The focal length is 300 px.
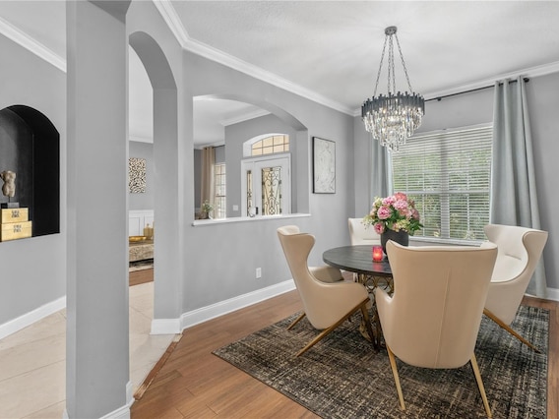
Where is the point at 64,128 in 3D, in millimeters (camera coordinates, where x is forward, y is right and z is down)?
(3553, -2420, -917)

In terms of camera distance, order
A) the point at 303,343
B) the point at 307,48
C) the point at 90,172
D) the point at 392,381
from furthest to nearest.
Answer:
1. the point at 307,48
2. the point at 303,343
3. the point at 392,381
4. the point at 90,172

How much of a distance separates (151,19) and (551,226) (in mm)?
4505

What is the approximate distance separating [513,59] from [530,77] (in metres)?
0.50

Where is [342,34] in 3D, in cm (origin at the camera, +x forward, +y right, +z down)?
(278, 59, -160)

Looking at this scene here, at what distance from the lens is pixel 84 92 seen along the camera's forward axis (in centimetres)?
153

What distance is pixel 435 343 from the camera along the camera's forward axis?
5.28 ft

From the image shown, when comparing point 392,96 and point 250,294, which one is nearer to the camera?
point 392,96

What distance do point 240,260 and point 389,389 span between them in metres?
2.02

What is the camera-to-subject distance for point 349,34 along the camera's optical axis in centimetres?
277

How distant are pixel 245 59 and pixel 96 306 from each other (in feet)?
9.11

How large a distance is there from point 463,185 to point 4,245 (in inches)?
202

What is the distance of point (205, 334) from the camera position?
275cm

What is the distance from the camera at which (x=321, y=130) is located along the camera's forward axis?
15.0 feet

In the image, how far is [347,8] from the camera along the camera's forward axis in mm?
2396

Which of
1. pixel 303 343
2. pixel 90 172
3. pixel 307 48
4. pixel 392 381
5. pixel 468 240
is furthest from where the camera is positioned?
pixel 468 240

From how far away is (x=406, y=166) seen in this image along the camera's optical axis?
4529 mm

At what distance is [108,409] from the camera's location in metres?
1.60

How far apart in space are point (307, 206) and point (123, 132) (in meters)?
2.96

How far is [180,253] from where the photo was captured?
2.82 metres

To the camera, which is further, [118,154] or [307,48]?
[307,48]

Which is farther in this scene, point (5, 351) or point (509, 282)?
point (5, 351)

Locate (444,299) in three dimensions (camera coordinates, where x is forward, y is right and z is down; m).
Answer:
(1.52, 0.84, 0.46)
